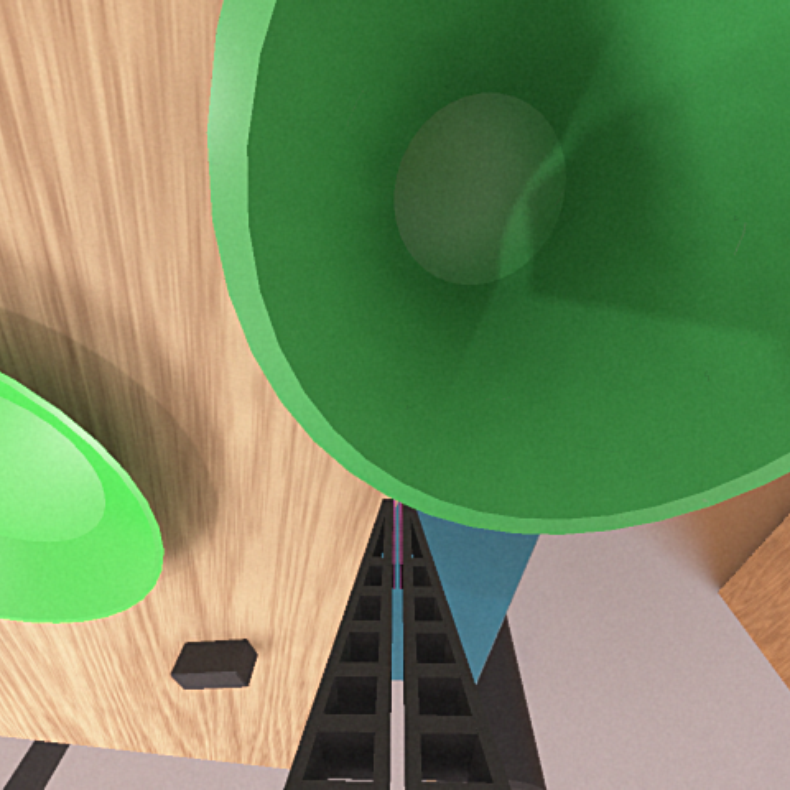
* **required lateral move for the block seen at x=214, y=664:** Left
* **gripper lateral delta to the cup seen at x=571, y=241:** Right by 1.6 inches
* **the spot at x=252, y=706 separation from fingertips:** 9.9 inches
